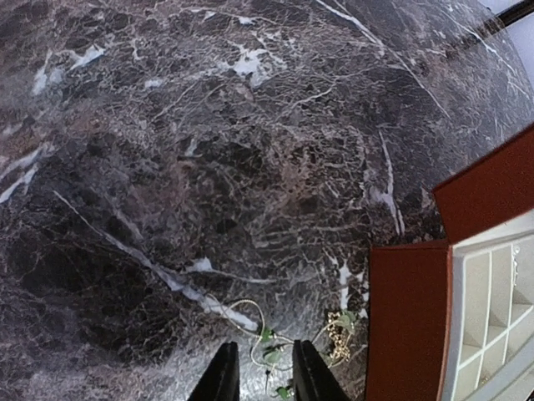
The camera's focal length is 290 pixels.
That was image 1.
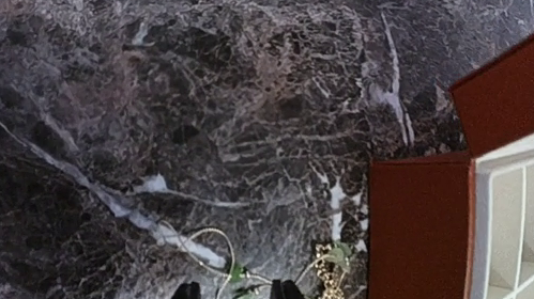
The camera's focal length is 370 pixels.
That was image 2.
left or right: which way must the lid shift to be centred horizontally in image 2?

Left

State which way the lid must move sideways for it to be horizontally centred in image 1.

Left

